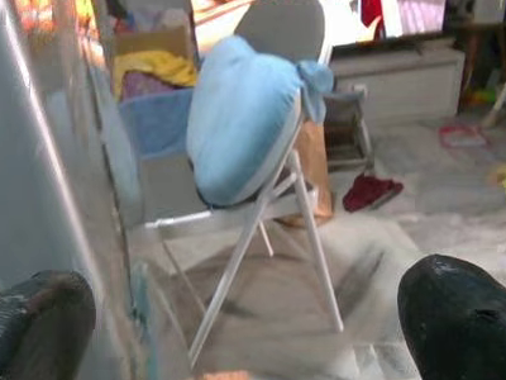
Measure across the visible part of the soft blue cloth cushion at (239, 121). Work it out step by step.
Physical span: about 30.4 cm
Opposite edges: (217, 206), (258, 53)
Span in the image = sqrt((258 - 217)^2 + (206 - 53)^2) = 158 px
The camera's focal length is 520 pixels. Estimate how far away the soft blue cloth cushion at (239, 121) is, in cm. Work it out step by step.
Distance = focal length * physical span / span in the image = 520 * 30.4 / 158 = 100.1 cm
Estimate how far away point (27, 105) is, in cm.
13.1
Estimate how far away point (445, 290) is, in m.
0.085
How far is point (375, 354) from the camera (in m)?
1.206
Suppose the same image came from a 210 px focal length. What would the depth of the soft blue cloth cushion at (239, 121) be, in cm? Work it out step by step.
Distance = focal length * physical span / span in the image = 210 * 30.4 / 158 = 40.4 cm
